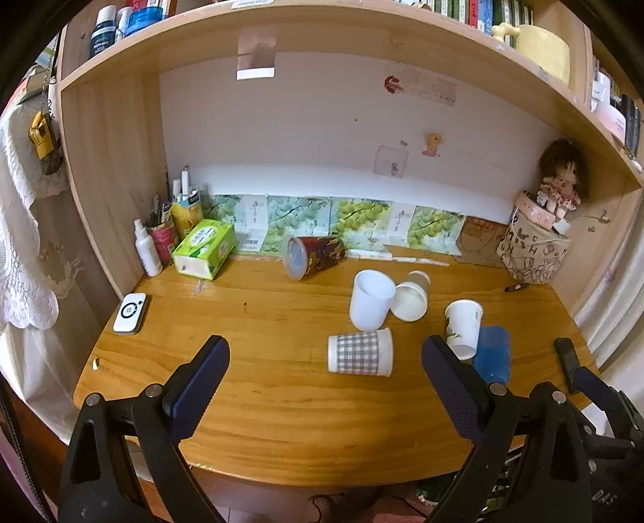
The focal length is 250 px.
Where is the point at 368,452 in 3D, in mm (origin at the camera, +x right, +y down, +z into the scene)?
(58, 229, 244)

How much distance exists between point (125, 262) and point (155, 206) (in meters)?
0.132

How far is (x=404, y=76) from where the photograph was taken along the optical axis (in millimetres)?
367

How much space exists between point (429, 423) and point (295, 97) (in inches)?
24.14

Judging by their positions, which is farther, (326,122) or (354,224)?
(354,224)

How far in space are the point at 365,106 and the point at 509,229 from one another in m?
0.505

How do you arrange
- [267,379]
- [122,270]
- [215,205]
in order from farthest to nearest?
[215,205], [122,270], [267,379]

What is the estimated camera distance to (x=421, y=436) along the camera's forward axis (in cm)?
25.8

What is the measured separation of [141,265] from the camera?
0.437m

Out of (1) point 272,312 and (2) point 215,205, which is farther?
(2) point 215,205

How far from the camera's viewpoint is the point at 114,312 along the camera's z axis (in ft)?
1.162

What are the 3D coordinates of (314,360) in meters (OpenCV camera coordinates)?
(-0.012, 0.134, 0.349)

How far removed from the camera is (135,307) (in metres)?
0.363

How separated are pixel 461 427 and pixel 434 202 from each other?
57.9cm

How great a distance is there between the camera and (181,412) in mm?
61

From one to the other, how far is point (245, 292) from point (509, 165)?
694 mm

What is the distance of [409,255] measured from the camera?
568 millimetres

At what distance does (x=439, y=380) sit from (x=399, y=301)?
33.8cm

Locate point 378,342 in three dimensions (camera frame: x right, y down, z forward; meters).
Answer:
(0.072, 0.094, 0.305)

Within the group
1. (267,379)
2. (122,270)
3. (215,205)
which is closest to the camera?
(267,379)

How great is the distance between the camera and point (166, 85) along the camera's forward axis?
1.175 feet

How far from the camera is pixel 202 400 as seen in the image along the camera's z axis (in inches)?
2.97

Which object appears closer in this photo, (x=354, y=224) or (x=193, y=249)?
(x=193, y=249)
